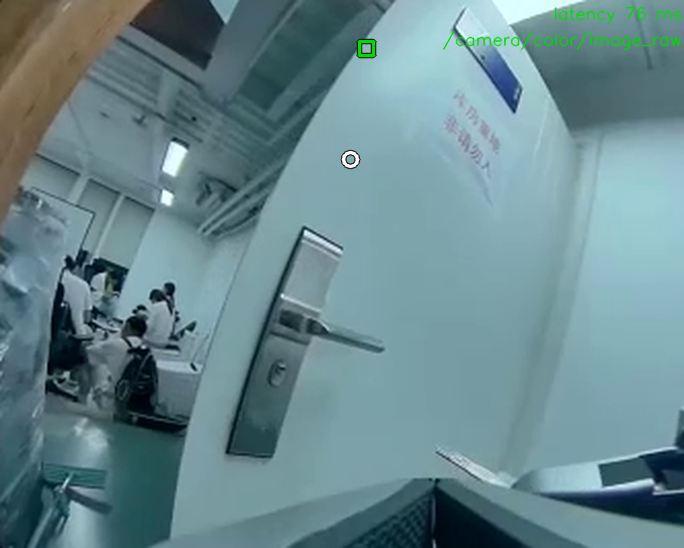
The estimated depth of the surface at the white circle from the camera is 0.509 m.
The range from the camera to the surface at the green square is 0.516 m.
